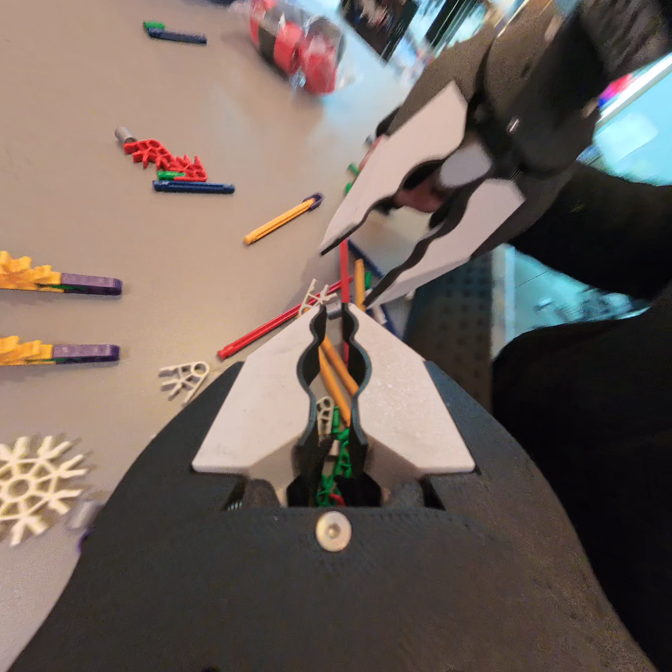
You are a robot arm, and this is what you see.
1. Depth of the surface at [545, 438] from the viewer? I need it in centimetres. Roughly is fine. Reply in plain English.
That's 20 cm.
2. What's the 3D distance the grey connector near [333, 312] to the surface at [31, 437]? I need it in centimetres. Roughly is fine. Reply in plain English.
~14 cm
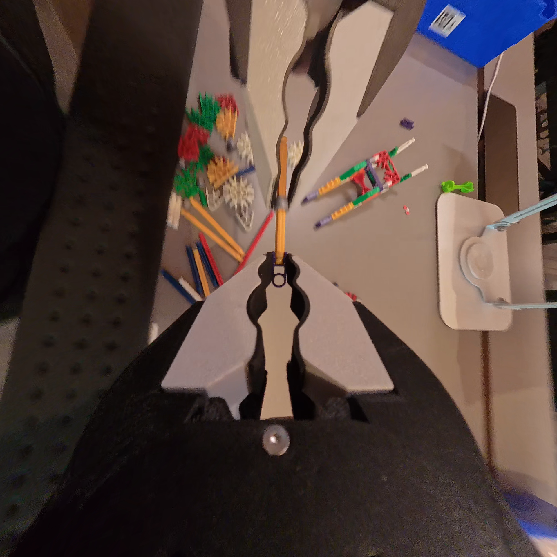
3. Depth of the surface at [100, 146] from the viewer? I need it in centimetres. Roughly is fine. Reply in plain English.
That's 23 cm.
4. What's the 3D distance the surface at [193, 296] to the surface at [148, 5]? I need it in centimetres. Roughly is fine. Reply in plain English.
~32 cm
